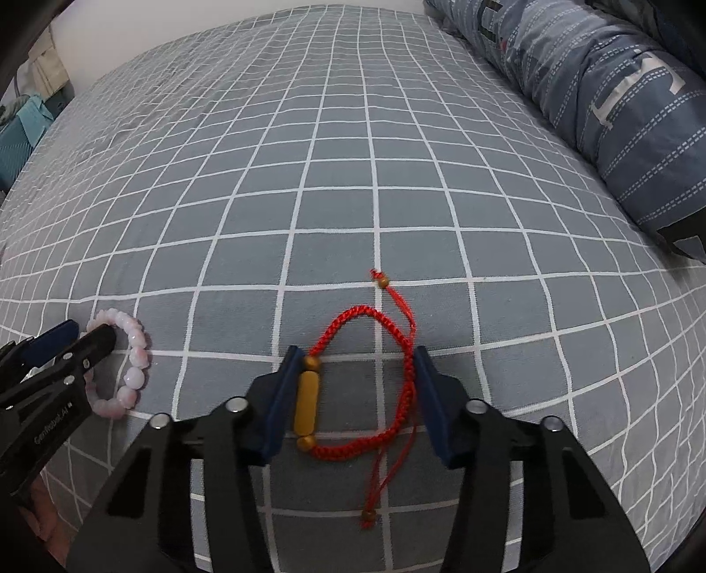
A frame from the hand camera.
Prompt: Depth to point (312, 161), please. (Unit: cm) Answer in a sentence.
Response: From where the picture was taken, point (312, 161) is about 19.3 cm away.

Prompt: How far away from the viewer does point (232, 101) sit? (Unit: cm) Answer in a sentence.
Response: Point (232, 101) lies at roughly 26.9 cm from the camera.

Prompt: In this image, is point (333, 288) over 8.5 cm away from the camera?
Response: Yes.

